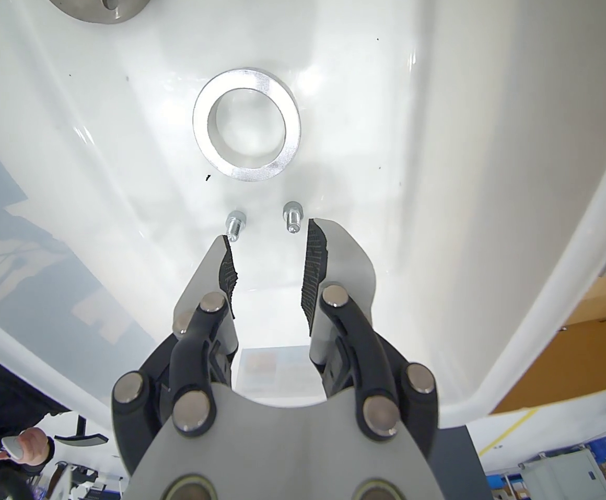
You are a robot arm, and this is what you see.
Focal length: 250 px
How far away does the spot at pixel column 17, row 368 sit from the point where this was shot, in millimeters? 88 mm.
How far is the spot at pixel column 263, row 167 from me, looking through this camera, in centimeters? 12.4 cm, roughly.
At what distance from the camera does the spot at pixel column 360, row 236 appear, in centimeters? That's 17.2 cm.
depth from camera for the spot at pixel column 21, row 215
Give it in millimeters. Close to 153 mm.
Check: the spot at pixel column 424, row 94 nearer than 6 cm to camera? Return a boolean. false
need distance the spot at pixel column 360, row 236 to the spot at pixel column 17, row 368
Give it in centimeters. Close to 18.1 cm.
